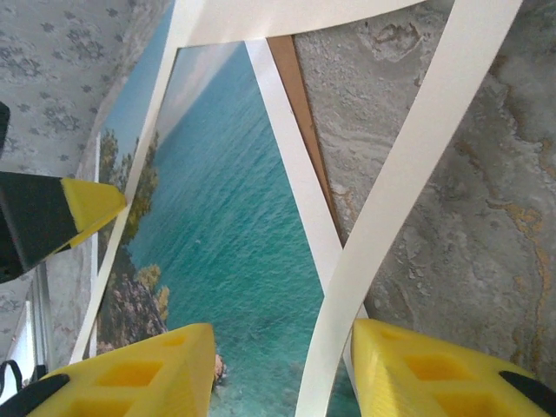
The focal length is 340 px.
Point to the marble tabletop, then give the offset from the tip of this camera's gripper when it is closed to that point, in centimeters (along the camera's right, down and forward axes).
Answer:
(486, 174), offset (6.5, -4.6, 1.3)

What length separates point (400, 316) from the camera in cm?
11.8

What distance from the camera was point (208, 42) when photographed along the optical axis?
0.260m

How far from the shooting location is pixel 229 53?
0.233 metres

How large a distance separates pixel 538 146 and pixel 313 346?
0.104 m

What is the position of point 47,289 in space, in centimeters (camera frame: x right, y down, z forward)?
(-34.1, 11.9, 49.4)

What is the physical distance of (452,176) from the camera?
0.114 meters

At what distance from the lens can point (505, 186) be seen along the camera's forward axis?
0.102 m

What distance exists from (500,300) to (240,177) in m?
0.139

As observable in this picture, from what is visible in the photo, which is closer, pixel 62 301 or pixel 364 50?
pixel 364 50

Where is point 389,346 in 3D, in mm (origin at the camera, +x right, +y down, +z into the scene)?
(24, 30, 74)

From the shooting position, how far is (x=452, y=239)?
110 mm

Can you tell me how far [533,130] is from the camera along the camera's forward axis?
100 mm

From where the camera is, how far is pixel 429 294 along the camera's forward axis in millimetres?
112

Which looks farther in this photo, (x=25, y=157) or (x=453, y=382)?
(x=25, y=157)

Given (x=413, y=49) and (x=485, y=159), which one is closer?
(x=485, y=159)

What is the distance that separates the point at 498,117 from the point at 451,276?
5.3cm

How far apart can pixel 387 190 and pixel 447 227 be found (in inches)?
1.02
